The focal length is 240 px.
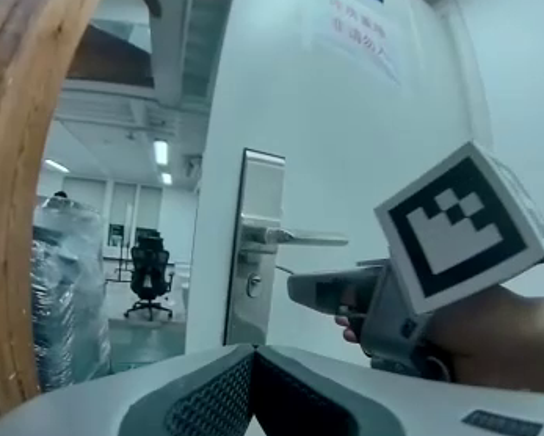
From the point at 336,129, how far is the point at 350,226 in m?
0.180

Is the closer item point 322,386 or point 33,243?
point 322,386

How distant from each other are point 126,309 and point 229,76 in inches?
127.02

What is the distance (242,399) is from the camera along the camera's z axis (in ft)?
0.262

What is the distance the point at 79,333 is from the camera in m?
0.697

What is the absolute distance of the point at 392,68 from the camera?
51.4 cm

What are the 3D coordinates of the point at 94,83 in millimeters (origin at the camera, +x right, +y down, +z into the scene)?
(-1659, -1324, 1761)

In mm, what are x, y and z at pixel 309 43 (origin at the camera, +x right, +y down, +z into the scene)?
(78, -341, 408)

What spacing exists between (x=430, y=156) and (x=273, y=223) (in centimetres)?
48.8

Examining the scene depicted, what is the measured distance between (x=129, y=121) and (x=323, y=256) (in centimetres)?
332.5

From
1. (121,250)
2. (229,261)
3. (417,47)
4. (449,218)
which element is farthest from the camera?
(121,250)

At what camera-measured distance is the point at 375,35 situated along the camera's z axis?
49.8cm

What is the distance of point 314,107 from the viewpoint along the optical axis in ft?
1.321

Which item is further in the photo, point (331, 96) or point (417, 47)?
point (417, 47)

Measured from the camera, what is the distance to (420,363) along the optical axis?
110 mm

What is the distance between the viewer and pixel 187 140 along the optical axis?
10.466 feet

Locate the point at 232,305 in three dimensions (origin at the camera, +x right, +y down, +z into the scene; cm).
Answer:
(-5.5, 12.6, 32.4)

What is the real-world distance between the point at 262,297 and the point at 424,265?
0.886 ft

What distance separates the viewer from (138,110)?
2.435m

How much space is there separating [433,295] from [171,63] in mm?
2186

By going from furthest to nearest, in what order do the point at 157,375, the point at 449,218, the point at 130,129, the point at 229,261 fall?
the point at 130,129 > the point at 229,261 > the point at 449,218 > the point at 157,375

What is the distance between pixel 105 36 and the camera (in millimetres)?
706

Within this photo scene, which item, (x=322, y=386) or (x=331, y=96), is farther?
(x=331, y=96)
